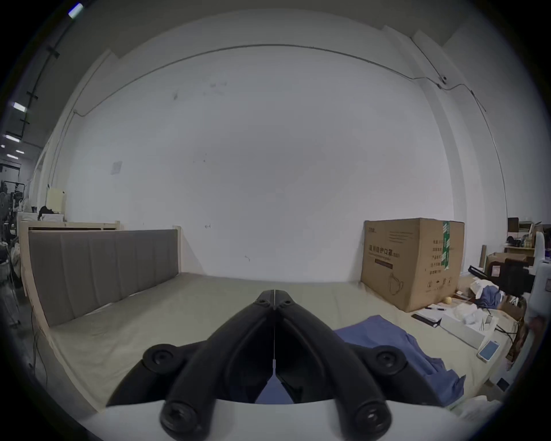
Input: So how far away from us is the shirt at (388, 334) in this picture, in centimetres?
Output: about 42.8 centimetres
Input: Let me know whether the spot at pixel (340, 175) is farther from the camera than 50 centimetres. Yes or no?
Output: yes
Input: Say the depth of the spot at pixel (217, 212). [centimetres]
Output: about 122.9 centimetres
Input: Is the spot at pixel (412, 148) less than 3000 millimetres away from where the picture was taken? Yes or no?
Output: yes
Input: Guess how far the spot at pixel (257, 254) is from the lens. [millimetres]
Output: about 1211 millimetres
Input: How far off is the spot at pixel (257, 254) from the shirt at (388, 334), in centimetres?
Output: about 98.9 centimetres
